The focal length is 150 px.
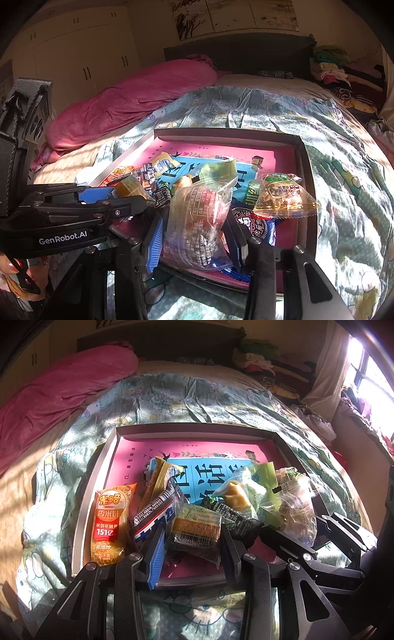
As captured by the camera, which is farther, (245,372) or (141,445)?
(245,372)

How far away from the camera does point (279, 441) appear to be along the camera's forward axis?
24.9cm

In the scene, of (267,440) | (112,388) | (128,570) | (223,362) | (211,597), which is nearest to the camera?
(128,570)

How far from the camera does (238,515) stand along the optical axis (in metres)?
0.139

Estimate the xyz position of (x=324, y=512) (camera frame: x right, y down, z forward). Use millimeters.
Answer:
(185, 33, 155)

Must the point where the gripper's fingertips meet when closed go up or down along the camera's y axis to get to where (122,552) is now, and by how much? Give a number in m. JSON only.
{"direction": "down", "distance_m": 0.020}

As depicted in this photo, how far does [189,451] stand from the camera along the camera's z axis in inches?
9.14

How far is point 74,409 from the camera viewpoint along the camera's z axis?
364 mm

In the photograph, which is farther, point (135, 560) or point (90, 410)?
point (90, 410)

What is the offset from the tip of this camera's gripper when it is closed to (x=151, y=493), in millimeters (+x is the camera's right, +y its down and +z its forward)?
(-44, -30, 24)

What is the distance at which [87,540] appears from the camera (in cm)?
11.9

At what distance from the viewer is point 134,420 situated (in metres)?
0.277

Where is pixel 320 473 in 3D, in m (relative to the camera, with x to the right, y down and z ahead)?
(0.264, -0.031, 0.235)

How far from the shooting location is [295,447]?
0.267 m

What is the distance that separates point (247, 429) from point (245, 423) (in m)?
0.088

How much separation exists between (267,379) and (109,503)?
1.610m

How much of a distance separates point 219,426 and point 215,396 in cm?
25.4

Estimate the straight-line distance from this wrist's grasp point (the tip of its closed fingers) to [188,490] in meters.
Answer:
0.065

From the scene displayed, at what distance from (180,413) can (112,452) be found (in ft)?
0.636

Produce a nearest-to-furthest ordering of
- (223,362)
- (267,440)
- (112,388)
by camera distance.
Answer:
(267,440) < (112,388) < (223,362)

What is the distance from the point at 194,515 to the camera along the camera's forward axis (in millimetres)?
112

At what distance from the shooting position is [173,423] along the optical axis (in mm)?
232

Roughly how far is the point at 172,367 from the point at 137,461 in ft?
3.542

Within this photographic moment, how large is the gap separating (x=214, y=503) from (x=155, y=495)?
0.193 feet

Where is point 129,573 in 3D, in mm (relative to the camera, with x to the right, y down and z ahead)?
(-32, 42, 62)

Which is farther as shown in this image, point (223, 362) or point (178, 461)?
point (223, 362)

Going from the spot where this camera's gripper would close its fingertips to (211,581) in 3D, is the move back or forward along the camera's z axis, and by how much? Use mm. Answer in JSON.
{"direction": "back", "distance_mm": 27}
